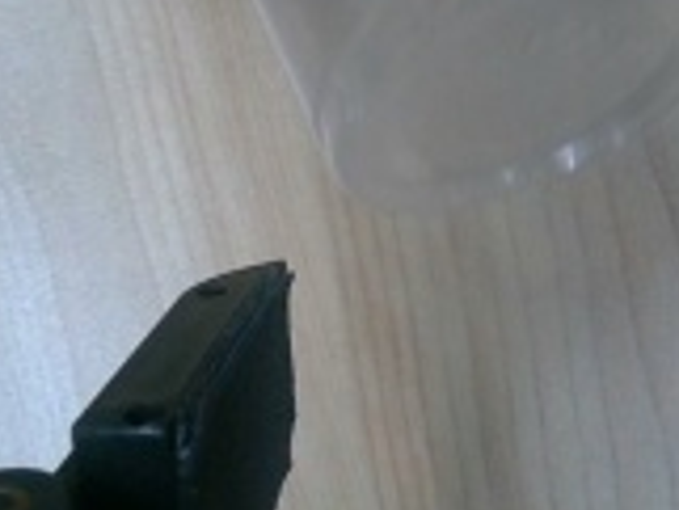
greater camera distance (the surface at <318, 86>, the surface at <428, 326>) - the surface at <428, 326>
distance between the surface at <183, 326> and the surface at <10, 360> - 12cm
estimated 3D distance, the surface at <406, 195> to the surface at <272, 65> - 10cm
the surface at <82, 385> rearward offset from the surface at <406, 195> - 9cm
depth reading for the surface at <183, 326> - 9cm
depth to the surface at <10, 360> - 20cm
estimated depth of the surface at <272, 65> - 20cm
